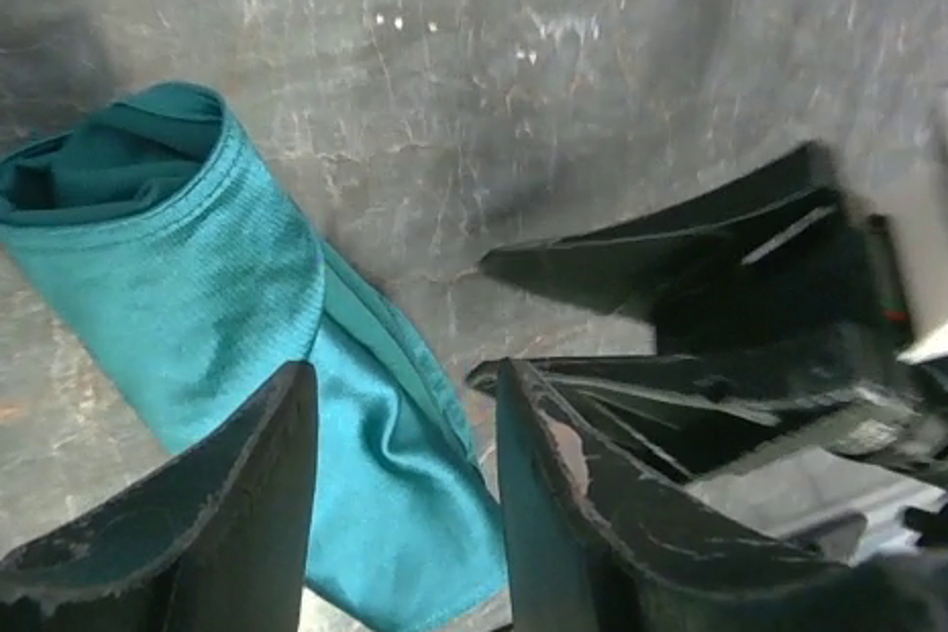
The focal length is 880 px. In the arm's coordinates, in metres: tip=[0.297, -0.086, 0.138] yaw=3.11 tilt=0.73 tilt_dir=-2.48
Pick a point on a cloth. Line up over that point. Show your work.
Cloth: pixel (162, 243)
Where the gripper would land: (223, 231)
Offset right in the image ≈ -0.014 m
Offset up in the image ≈ 0.000 m
Image right, in the arm's axes = (cos(yaw), sin(yaw)) = (cos(3.11), sin(3.11)) = (-1.000, 0.032)
Image up, in the arm's axes = (-sin(yaw), cos(yaw)) = (-0.032, -1.000)
Move = offset right × image right + offset up × image up = -0.014 × (-1.000, 0.032) + 0.000 × (-0.032, -1.000) = (0.014, 0.000) m
Goal = tip + move = (0.297, -0.086) + (0.014, 0.000) = (0.311, -0.086) m
Length of the move = √(0.014² + 0.000²) = 0.014 m
Lined up to begin with (within 0.02 m)? 0.014 < 0.02, so yes
